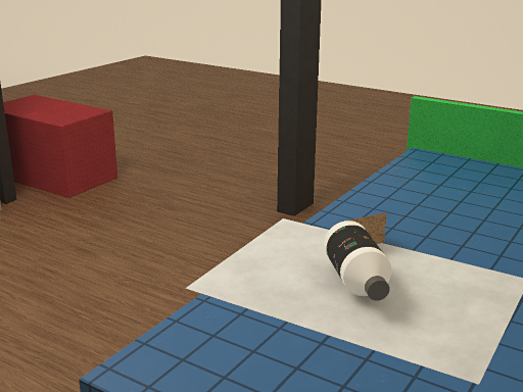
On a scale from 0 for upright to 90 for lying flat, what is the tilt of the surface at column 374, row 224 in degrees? 0
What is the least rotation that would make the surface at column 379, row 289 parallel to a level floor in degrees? 90
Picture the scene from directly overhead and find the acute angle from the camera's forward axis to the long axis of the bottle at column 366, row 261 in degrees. 10
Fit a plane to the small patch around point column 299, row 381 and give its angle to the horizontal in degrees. 0
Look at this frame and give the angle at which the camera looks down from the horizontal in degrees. 22
